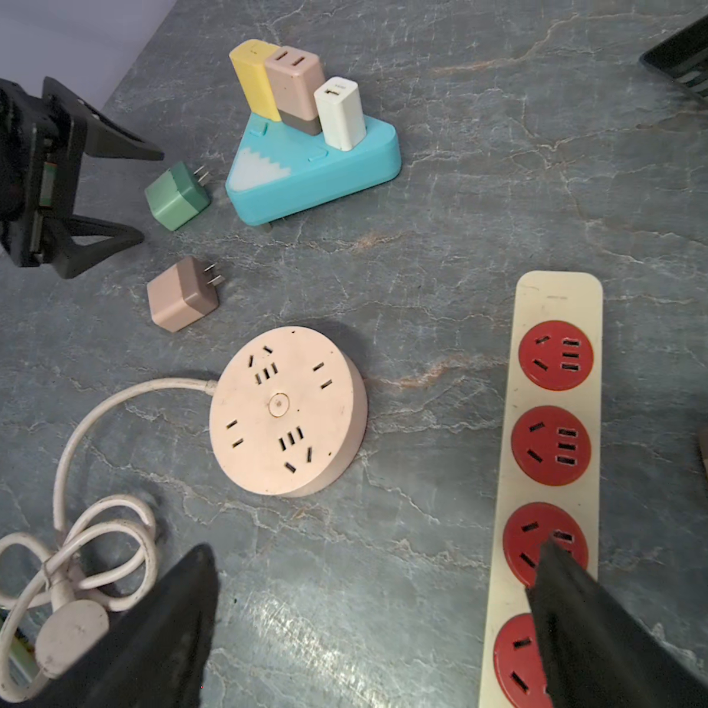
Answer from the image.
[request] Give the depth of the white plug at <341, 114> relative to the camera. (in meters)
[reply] Somewhere near 0.27 m.
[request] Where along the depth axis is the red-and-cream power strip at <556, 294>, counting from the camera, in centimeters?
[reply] 23 cm.
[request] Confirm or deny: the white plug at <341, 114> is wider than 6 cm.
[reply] No
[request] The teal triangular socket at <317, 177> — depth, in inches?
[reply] The teal triangular socket at <317, 177> sits about 12 in away.
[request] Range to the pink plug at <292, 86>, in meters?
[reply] It's roughly 0.28 m from the lens.
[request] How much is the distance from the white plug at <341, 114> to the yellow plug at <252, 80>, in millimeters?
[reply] ~86 mm
